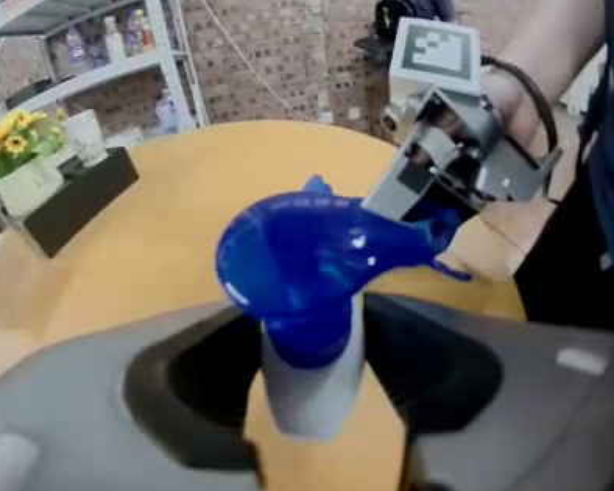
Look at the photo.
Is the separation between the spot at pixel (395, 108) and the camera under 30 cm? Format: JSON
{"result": true}

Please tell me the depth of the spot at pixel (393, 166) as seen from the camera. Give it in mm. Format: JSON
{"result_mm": 144}

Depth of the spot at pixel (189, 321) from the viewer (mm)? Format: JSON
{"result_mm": 69}

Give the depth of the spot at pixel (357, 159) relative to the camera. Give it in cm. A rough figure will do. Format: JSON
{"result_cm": 40}

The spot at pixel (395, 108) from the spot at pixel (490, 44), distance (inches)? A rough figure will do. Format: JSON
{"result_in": 111}

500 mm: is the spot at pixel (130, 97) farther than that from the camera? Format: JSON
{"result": true}

